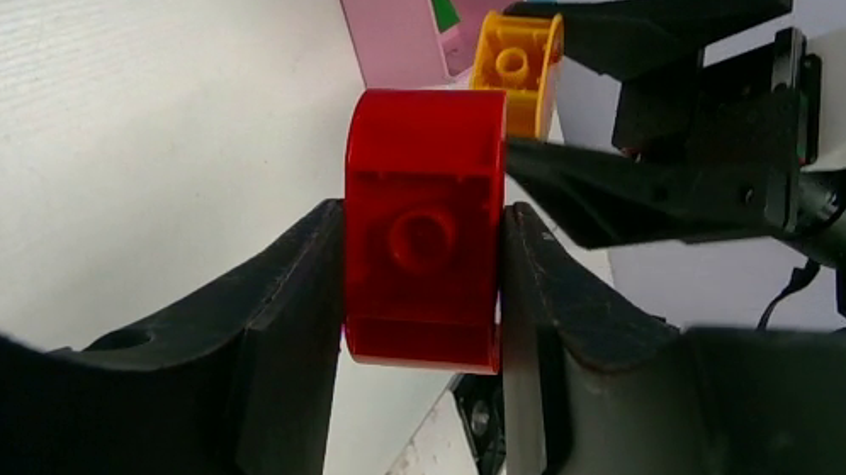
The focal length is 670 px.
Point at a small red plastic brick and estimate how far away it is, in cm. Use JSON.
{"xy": [423, 199], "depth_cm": 13.1}
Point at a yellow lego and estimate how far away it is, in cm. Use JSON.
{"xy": [518, 55], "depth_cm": 27.5}
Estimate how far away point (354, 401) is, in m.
0.441
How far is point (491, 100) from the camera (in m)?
0.137
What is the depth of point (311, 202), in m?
0.420
